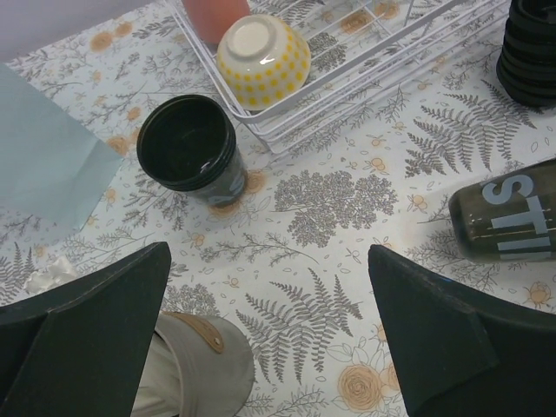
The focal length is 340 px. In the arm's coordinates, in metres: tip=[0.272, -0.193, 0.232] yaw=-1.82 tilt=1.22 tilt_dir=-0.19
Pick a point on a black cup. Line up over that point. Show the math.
Black cup: pixel (188, 152)
Where the gripper would land: (306, 298)
Gap right in the image ≈ -0.115 m
Gap up in the image ≈ 0.146 m
Image right, in the arm's axes = (cos(yaw), sin(yaw)) = (cos(-1.82), sin(-1.82)) = (-0.247, -0.969)
Image up, in the arm's axes = (-sin(yaw), cos(yaw)) = (0.969, -0.247)
Move = gap right × image right + gap up × image up = -0.115 × (-0.247, -0.969) + 0.146 × (0.969, -0.247) = (0.170, 0.075) m
Goal = tip + move = (0.272, -0.193) + (0.170, 0.075) = (0.442, -0.118) m
Distance to move = √(0.170² + 0.075²) = 0.186 m
Already lined up (within 0.02 m)? 0.186 ≥ 0.02, so no
